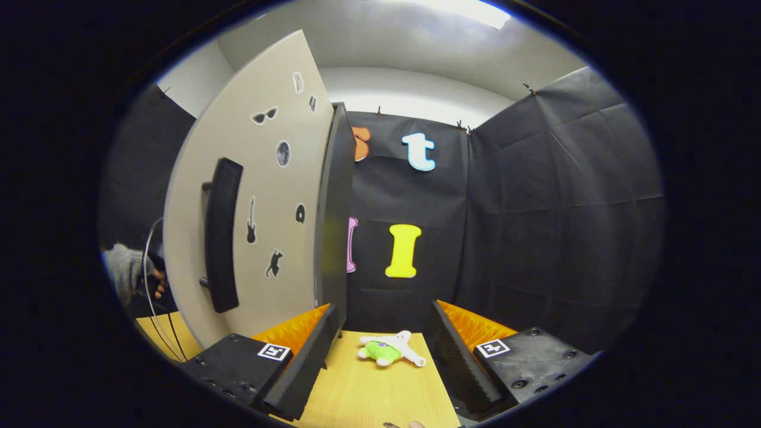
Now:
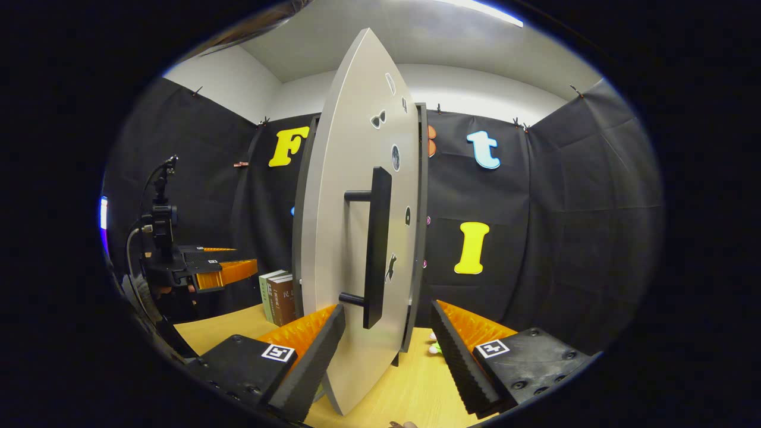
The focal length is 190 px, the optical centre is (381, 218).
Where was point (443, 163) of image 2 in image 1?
[375, 165]
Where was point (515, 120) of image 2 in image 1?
[458, 123]
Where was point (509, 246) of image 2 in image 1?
[444, 249]
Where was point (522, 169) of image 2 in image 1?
[461, 171]
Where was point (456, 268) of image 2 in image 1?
[388, 272]
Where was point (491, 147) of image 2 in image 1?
[427, 149]
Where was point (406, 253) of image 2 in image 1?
[304, 251]
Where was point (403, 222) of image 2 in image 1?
[293, 219]
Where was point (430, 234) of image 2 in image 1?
[358, 237]
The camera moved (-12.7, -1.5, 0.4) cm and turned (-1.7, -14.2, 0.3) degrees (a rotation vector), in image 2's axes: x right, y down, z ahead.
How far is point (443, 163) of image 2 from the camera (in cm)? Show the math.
In image 1: (375, 165)
Lens distortion: too large to triangulate
Estimated depth ≈ 92.9 cm
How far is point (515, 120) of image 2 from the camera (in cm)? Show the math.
In image 1: (458, 123)
Lens distortion: too large to triangulate
Estimated depth ≈ 86.9 cm
